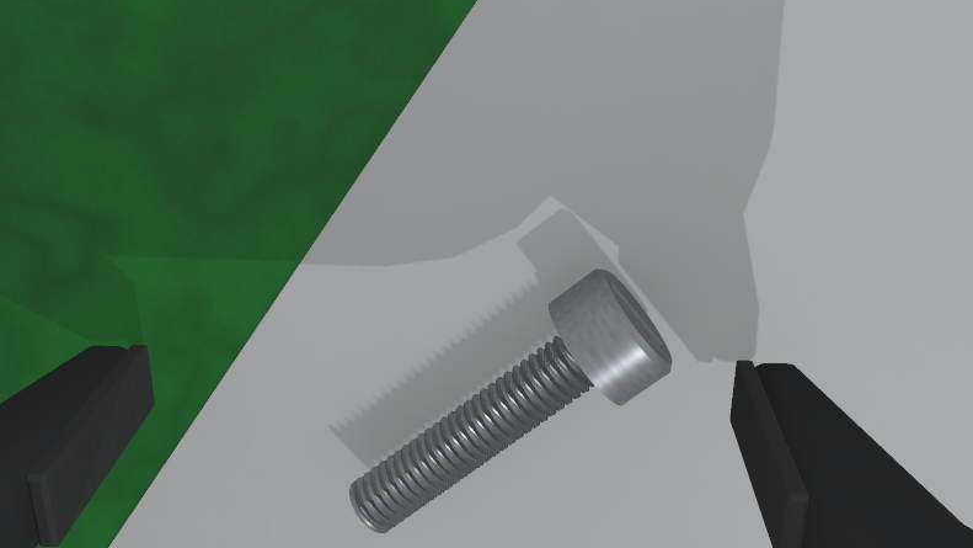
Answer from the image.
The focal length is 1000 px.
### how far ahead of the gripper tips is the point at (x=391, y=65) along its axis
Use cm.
1.1 centimeters

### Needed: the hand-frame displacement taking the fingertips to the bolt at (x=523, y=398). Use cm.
Right: 1.0 centimeters, then down: 0.1 centimeters, then back: 0.3 centimeters

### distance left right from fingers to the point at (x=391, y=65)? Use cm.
Left: 0.6 centimeters

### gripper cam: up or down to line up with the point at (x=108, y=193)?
Up

